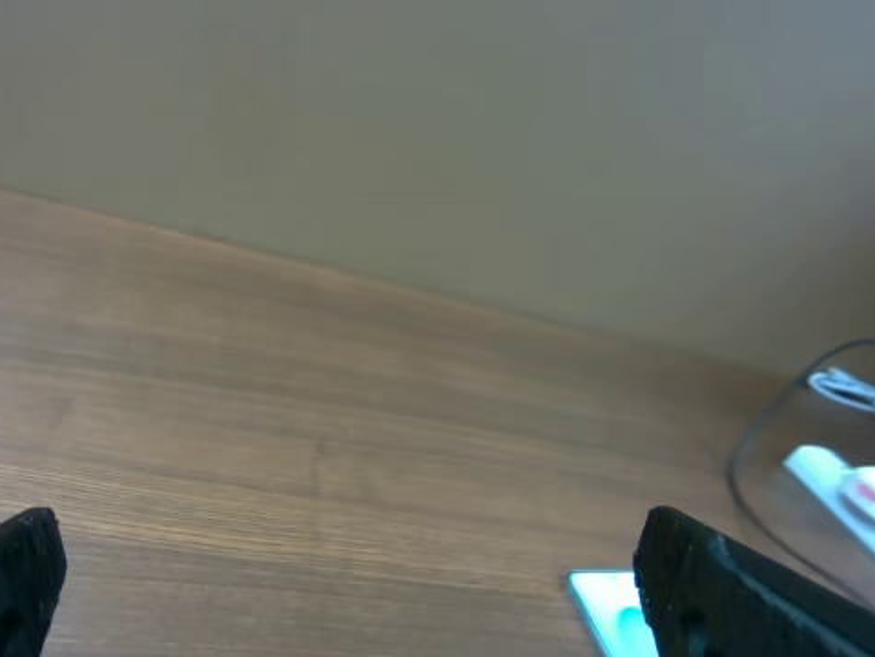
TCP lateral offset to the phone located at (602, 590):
Right by 15.7 centimetres
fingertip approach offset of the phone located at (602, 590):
19.1 centimetres
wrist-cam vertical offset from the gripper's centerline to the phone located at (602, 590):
Down by 23.9 centimetres
